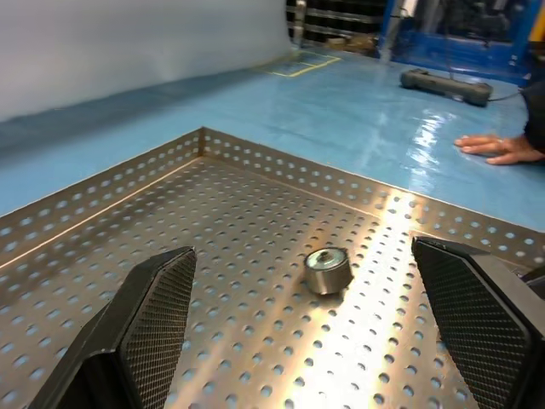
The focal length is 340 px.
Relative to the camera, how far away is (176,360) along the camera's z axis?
3.34 inches

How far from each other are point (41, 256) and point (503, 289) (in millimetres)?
300

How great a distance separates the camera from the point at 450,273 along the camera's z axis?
0.085 m

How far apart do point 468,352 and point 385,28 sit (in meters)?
1.372

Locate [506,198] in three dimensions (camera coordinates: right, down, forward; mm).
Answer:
(304, -12, 433)

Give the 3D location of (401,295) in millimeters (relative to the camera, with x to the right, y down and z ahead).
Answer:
(102, 70, 265)

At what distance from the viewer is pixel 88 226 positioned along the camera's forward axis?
0.297m

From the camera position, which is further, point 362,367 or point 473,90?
point 473,90

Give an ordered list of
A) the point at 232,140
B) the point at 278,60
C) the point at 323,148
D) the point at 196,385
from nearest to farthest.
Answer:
the point at 196,385
the point at 232,140
the point at 323,148
the point at 278,60

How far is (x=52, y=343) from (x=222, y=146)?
10.80 inches

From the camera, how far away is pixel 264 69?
0.912m

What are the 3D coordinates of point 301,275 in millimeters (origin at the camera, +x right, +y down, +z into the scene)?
(24, 56, 273)

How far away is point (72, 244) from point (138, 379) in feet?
0.834

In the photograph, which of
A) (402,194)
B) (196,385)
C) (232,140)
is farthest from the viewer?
(232,140)

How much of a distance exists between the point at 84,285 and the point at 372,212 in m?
0.272

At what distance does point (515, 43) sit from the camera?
49.69 inches

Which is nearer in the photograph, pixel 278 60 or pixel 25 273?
pixel 25 273

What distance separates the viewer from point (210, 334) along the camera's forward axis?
0.221 meters

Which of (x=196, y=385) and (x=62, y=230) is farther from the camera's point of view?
(x=62, y=230)

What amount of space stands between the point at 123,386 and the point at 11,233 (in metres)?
0.252

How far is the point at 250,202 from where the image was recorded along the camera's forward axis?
0.355 m

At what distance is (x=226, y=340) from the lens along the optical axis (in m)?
0.218

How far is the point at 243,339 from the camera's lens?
0.220 m
